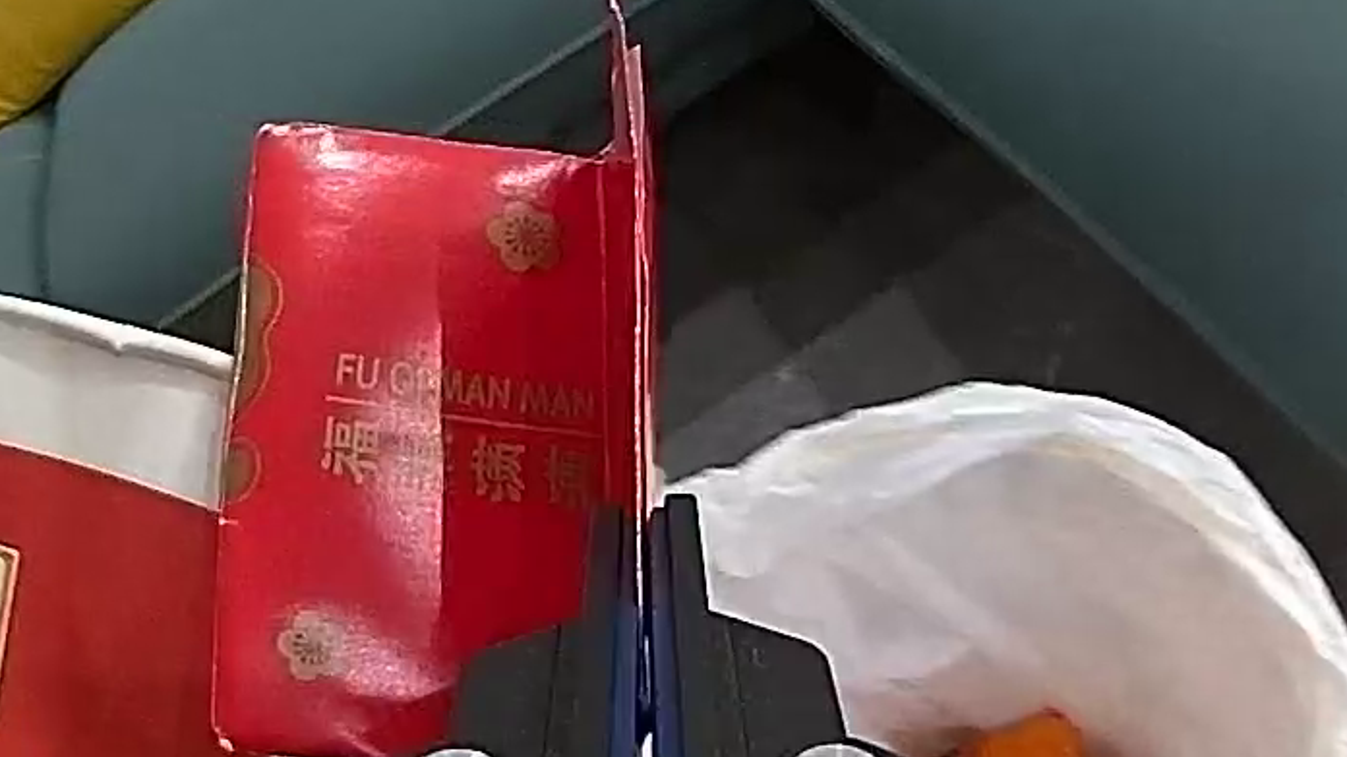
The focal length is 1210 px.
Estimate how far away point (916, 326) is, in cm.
103.1
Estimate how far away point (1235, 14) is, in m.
0.546
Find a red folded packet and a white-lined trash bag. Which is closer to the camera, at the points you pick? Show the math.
Red folded packet: at (430, 438), depth ≈ 14.6 cm
White-lined trash bag: at (1049, 574), depth ≈ 39.7 cm
Depths: 14.6 < 39.7
Closer to the camera: red folded packet
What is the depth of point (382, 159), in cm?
16.0
